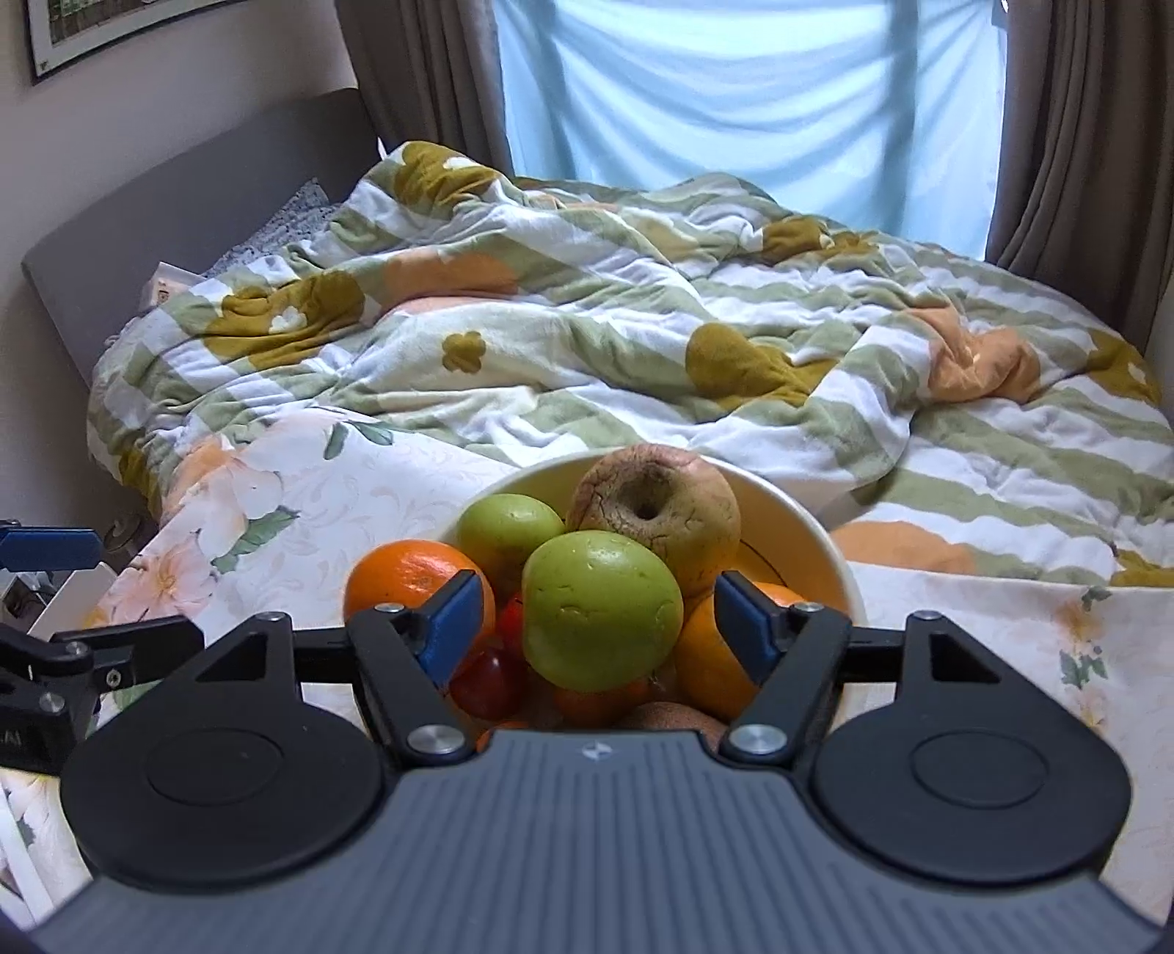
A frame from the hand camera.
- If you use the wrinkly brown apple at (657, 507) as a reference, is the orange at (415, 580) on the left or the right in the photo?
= left
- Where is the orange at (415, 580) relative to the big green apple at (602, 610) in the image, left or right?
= left
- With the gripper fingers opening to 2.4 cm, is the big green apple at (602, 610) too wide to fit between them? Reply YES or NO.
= YES
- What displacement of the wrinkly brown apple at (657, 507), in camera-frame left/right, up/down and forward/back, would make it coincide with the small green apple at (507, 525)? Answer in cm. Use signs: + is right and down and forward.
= -6.1, 0.9, 1.1
